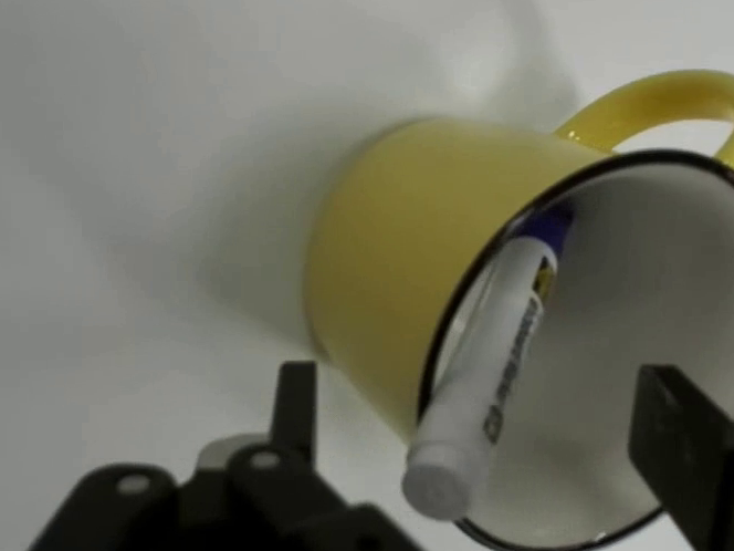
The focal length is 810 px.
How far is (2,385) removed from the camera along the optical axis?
21.2 cm

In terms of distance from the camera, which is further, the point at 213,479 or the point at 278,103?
the point at 278,103

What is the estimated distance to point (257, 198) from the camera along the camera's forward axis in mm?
222

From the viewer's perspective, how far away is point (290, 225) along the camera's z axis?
229 mm

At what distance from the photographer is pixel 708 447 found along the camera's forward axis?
0.14 meters

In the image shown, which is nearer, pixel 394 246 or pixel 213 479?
pixel 213 479

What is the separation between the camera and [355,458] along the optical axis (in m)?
0.27

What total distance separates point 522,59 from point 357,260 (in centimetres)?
8.9

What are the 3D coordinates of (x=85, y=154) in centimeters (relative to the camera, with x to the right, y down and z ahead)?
(-7.0, -3.0, 20.0)

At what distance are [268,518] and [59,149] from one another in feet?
0.42

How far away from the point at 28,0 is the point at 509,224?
12.0 centimetres

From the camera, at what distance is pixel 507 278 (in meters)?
0.19

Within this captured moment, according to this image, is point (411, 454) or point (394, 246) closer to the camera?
point (411, 454)

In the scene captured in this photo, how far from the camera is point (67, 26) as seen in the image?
0.621 feet

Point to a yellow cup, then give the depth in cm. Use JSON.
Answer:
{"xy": [413, 242], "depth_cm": 17.4}

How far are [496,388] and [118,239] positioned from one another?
0.363 ft

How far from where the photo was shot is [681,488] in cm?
14.5

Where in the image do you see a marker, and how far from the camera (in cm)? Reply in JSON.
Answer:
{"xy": [492, 352], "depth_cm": 16.2}

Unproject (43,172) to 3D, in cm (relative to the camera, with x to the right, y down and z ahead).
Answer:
(-8.0, -2.5, 19.8)
